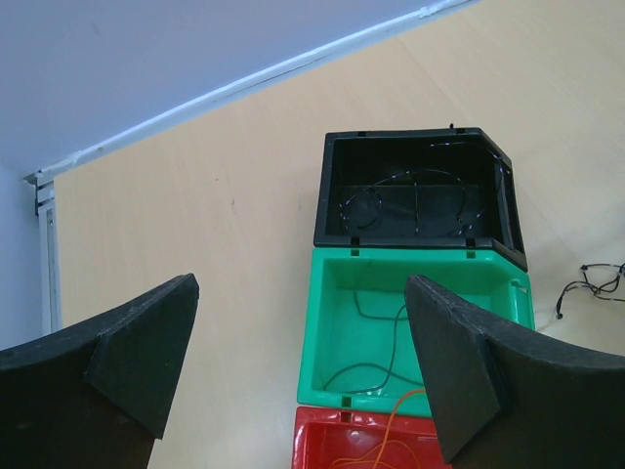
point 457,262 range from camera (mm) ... 291
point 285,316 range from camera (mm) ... 373
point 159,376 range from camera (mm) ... 116
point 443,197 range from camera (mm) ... 396
